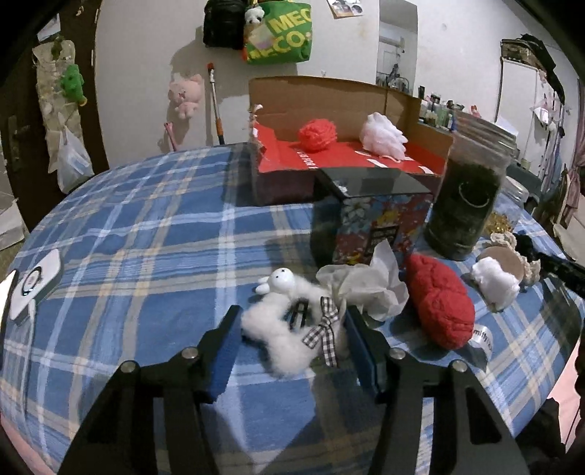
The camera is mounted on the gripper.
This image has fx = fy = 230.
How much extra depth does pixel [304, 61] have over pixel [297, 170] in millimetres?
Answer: 640 millimeters
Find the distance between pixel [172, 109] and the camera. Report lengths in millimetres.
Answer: 955 millimeters
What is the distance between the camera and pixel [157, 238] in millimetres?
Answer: 176 millimeters
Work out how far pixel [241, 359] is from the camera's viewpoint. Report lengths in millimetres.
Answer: 105 millimeters
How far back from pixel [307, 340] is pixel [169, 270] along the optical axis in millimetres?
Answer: 47 millimeters
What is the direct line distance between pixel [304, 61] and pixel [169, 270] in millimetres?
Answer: 1220 millimeters
